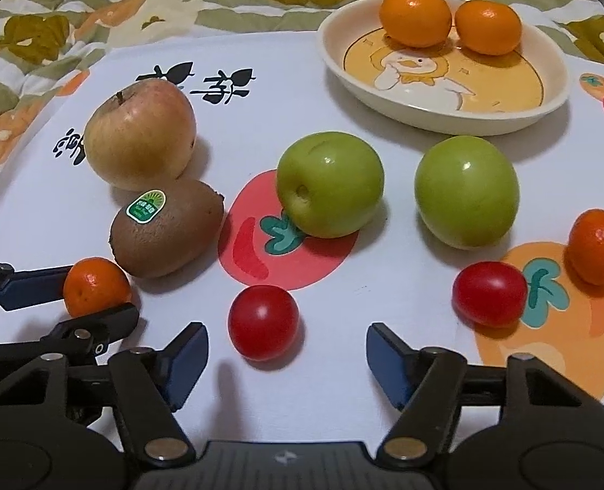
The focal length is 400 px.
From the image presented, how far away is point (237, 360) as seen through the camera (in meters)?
0.182

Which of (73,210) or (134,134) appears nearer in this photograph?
(134,134)

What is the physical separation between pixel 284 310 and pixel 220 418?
0.057 metres

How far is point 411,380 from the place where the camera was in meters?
0.096

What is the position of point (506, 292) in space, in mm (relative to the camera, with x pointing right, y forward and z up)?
(89, 160, -21)

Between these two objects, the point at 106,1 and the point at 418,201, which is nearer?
the point at 418,201

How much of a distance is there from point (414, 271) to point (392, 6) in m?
0.220

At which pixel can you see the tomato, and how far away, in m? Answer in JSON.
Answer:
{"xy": [263, 323], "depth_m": 0.167}

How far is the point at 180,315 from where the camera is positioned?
19.8 cm

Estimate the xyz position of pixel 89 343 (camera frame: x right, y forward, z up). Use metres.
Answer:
(-0.075, 0.127, -0.036)

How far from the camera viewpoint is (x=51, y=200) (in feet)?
0.849

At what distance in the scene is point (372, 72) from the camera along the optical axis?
11.32 inches

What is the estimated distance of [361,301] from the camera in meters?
0.192

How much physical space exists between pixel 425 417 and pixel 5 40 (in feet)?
4.234

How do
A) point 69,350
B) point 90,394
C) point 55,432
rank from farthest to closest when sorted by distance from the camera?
point 69,350 > point 90,394 > point 55,432

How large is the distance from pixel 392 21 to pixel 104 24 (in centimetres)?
89.6

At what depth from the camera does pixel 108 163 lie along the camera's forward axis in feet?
0.685

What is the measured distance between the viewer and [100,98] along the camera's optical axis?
331 mm
